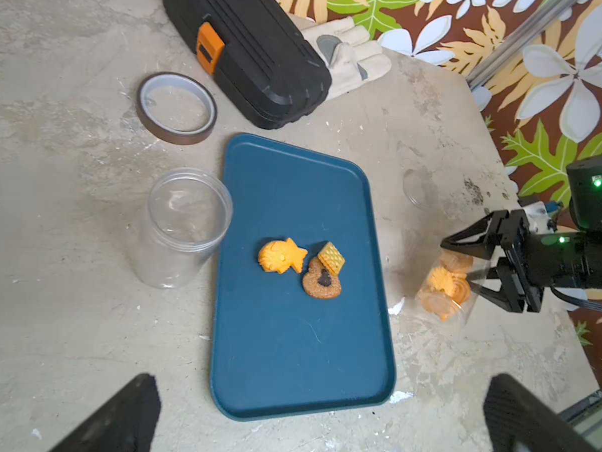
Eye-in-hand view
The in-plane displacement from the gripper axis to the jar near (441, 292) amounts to 15 centimetres right and 20 centimetres down.
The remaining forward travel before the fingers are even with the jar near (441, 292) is 28 centimetres.
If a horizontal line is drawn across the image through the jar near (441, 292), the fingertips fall below it.
